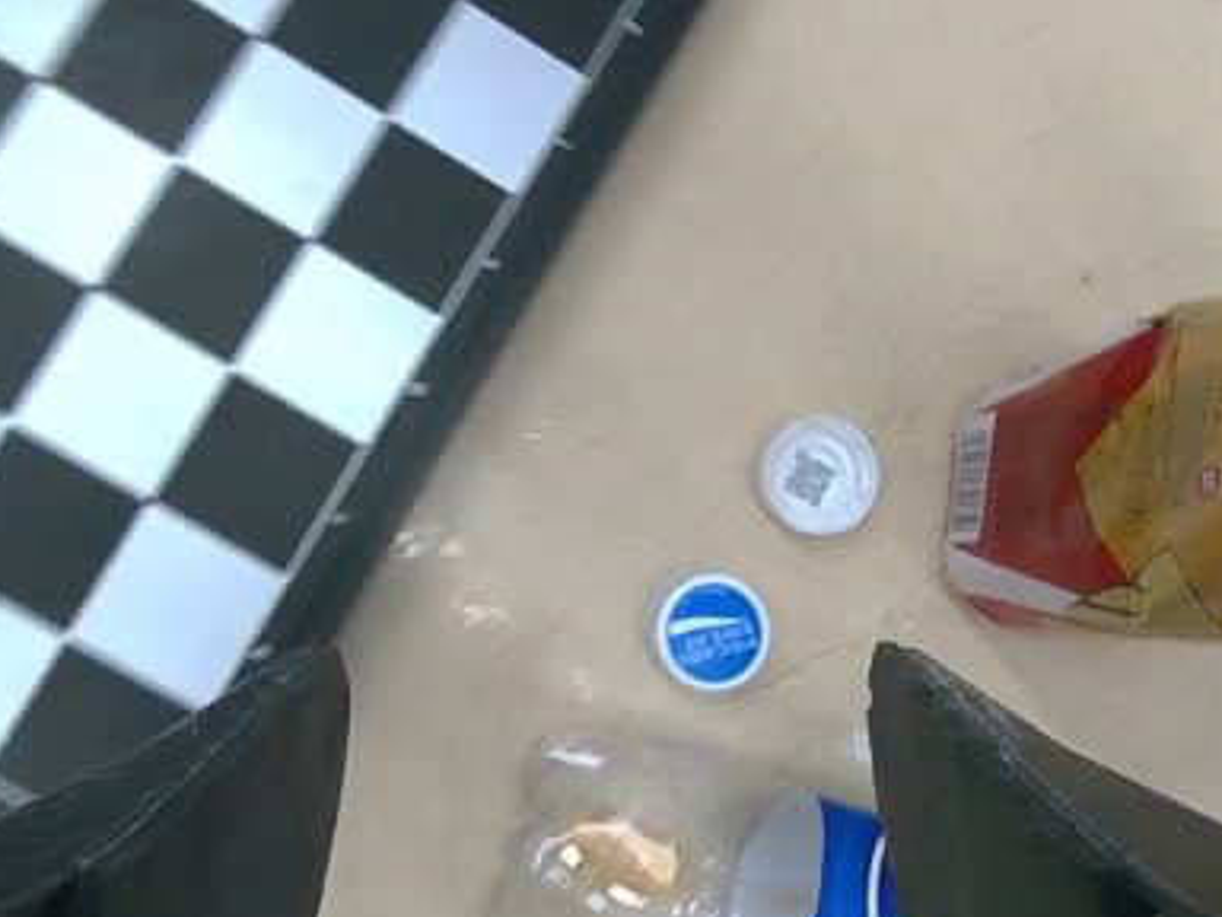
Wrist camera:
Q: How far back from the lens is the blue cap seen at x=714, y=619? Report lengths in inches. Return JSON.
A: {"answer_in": 12.2}
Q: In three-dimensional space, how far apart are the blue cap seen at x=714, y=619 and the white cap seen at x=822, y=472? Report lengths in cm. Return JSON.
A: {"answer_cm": 4.9}
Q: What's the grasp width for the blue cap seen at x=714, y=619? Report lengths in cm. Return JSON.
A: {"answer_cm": 2.9}
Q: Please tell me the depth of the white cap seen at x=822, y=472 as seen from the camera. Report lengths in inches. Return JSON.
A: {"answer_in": 12.8}
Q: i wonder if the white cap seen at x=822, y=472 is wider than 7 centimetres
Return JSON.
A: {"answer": false}
